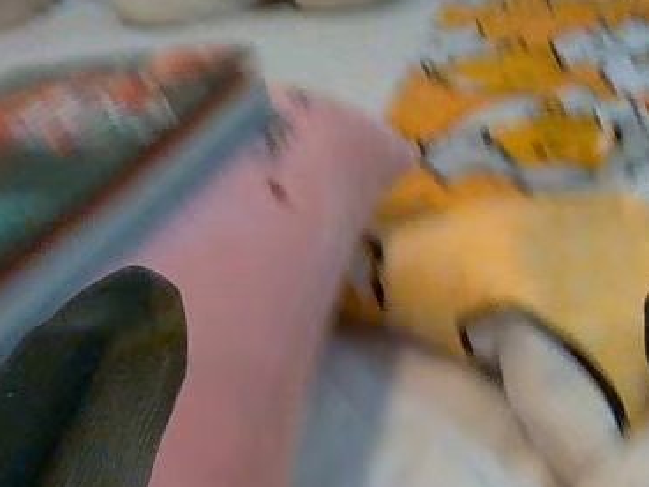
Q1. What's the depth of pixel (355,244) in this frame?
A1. Seen from the camera, pixel (355,244) lies at a depth of 35.8 cm.

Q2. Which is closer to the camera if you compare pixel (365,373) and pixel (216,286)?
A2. Comparing pixel (365,373) with pixel (216,286), the nearer to the camera is pixel (216,286).

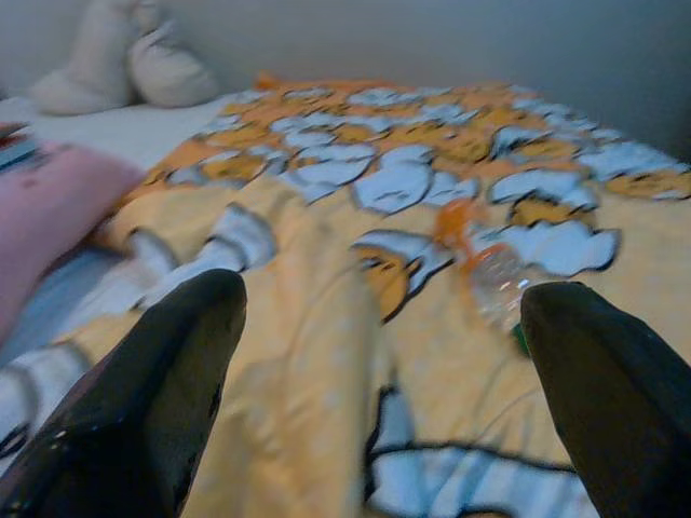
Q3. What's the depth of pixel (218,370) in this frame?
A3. Seen from the camera, pixel (218,370) lies at a depth of 8.9 cm.

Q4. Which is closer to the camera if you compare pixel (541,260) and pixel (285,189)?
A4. Comparing pixel (541,260) with pixel (285,189), the nearer to the camera is pixel (541,260).

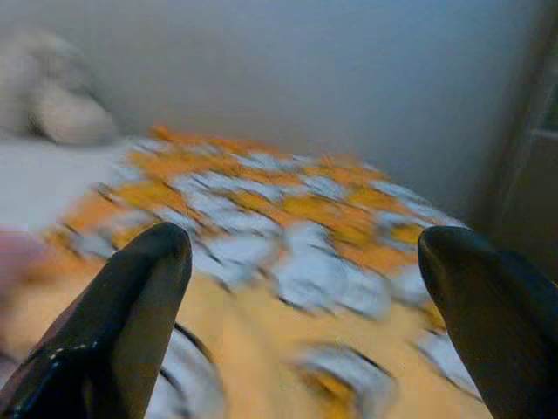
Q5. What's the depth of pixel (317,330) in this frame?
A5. Seen from the camera, pixel (317,330) lies at a depth of 41.1 cm.

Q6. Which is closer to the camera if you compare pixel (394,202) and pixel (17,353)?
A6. Comparing pixel (394,202) with pixel (17,353), the nearer to the camera is pixel (17,353).

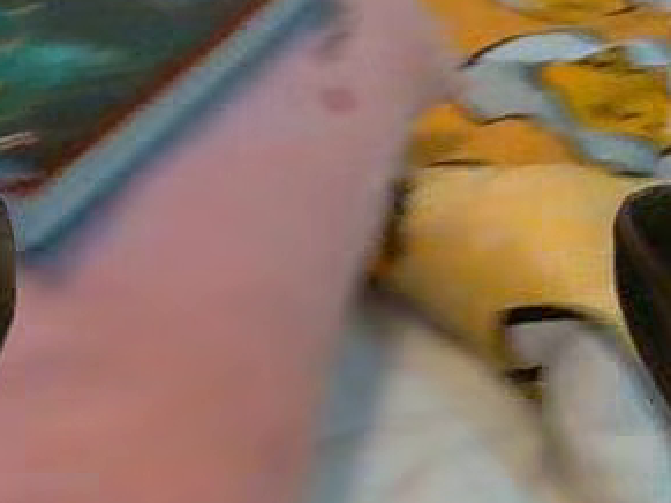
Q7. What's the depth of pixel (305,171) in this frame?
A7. Seen from the camera, pixel (305,171) lies at a depth of 28.9 cm.

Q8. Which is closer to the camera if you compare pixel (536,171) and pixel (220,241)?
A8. Comparing pixel (536,171) with pixel (220,241), the nearer to the camera is pixel (220,241).

